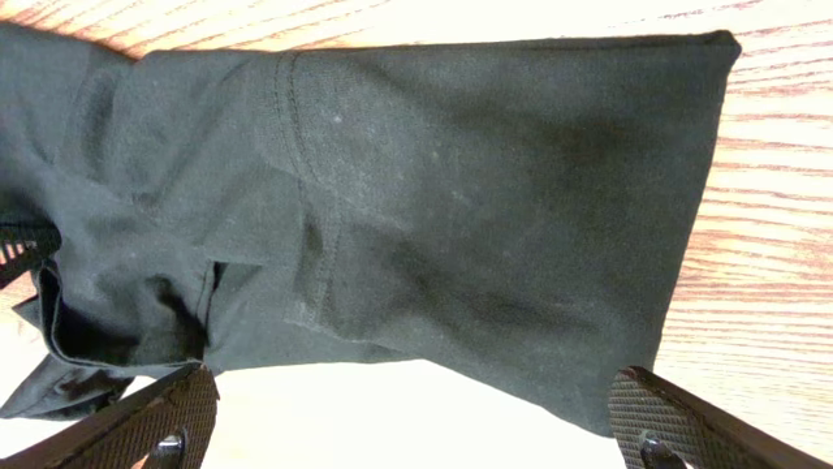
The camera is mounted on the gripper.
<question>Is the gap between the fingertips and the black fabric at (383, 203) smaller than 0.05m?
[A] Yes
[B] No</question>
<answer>B</answer>
